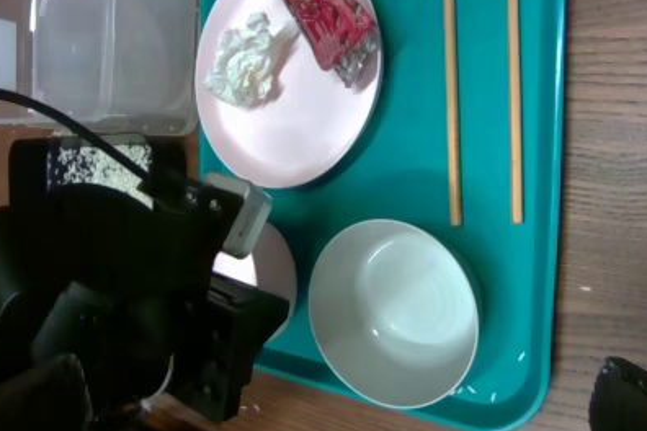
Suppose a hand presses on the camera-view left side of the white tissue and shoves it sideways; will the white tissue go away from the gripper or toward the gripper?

Toward the gripper

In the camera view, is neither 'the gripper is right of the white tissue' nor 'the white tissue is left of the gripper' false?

Yes

